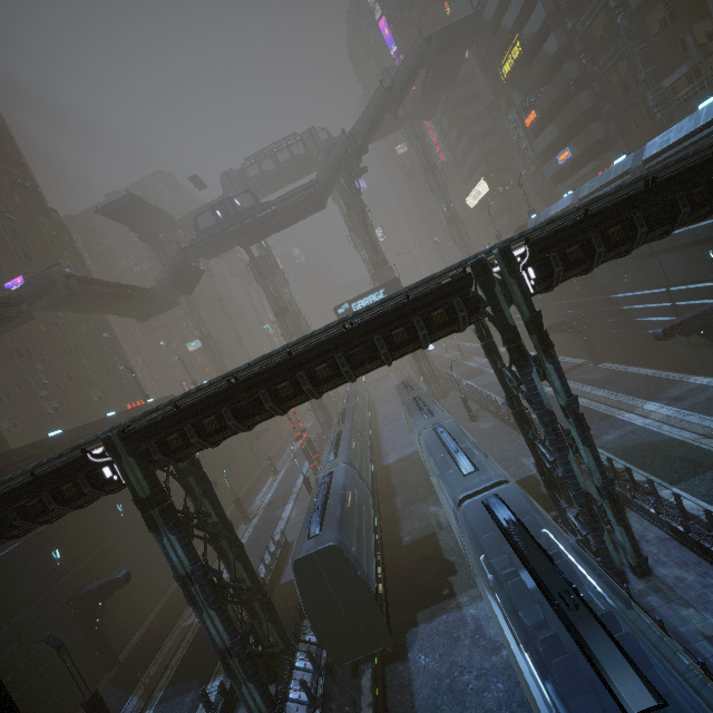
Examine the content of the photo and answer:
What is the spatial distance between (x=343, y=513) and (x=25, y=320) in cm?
2796

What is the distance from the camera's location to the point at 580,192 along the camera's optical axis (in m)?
25.6

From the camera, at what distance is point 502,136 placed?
2267 inches

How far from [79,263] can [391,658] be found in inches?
2406

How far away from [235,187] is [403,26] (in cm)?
3866

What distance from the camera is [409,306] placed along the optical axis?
35.4ft

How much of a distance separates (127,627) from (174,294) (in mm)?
37690

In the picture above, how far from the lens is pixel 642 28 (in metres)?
29.7

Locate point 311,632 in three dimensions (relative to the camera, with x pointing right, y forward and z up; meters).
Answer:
(-1.98, 15.68, -12.13)

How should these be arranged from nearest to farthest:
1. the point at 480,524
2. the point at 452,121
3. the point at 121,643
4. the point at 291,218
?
1. the point at 480,524
2. the point at 121,643
3. the point at 291,218
4. the point at 452,121

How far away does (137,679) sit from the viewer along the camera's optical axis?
739 inches

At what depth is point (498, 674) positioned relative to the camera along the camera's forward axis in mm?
12227

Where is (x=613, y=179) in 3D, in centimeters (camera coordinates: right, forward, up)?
(1608, 2233, 1106)

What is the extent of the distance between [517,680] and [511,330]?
11566 mm

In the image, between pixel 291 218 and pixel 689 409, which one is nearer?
pixel 689 409

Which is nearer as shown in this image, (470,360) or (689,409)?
(689,409)

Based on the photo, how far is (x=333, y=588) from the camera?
1370 cm

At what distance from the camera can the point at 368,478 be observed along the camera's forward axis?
2456 cm

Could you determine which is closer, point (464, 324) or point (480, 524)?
point (464, 324)

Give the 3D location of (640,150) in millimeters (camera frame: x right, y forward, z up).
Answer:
(16254, 20438, 11783)

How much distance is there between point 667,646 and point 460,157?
71.6 m

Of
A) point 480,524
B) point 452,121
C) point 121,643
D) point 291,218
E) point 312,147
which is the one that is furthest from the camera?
point 452,121

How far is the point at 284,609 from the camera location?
18.8 metres
